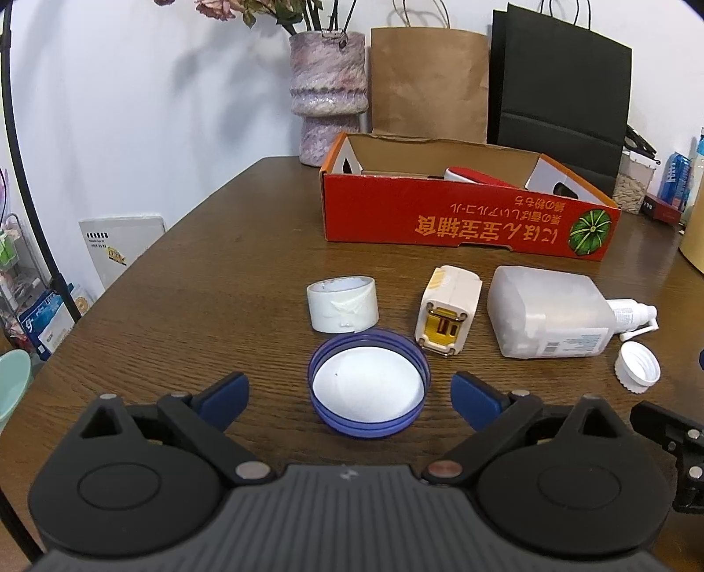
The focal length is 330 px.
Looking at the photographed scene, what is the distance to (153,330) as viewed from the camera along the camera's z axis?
219mm

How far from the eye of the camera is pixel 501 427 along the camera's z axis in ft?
0.247

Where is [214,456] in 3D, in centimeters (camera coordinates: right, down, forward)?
(-3.1, 3.7, 6.3)

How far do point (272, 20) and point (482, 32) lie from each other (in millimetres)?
399

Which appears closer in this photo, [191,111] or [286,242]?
[286,242]

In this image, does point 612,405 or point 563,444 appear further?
point 612,405

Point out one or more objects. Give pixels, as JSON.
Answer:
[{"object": "blue jar lid", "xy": [368, 384]}]

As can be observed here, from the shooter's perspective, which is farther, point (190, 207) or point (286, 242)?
point (190, 207)

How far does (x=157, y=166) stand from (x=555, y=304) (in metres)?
0.864

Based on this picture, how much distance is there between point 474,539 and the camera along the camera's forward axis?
0.039 m

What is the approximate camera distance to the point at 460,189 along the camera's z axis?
0.885ft

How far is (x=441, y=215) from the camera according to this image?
0.950 ft

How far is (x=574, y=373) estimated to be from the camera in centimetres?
18.3

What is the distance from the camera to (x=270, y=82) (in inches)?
21.45

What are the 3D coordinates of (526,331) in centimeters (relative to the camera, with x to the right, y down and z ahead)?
(10.4, 2.2, 17.5)

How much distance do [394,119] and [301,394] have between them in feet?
1.641

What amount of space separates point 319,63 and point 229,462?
521 millimetres

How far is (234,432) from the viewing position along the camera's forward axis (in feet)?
0.518
